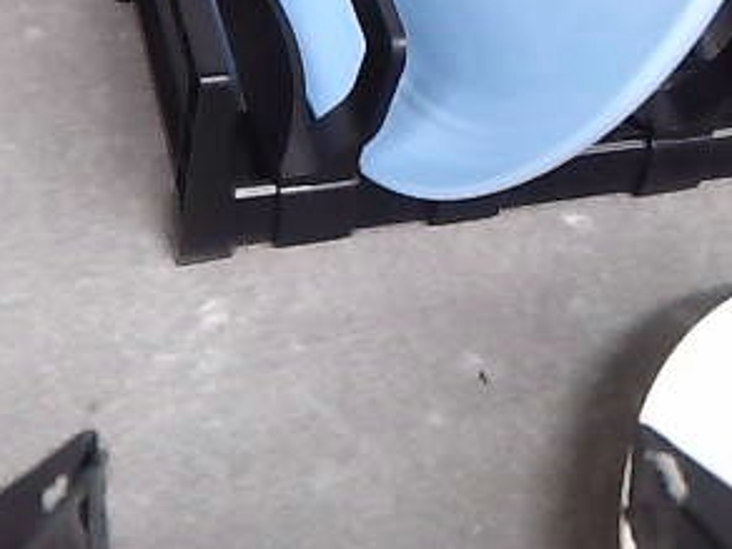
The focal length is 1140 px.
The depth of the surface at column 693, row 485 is 0.113 meters.
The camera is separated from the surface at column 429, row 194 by 0.314 meters.
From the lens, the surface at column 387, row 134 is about 0.335 meters away.
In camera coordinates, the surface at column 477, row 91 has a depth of 0.330 meters.
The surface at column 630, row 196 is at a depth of 0.387 meters.
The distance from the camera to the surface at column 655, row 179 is 0.380 meters.
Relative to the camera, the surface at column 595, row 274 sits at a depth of 0.366 meters.
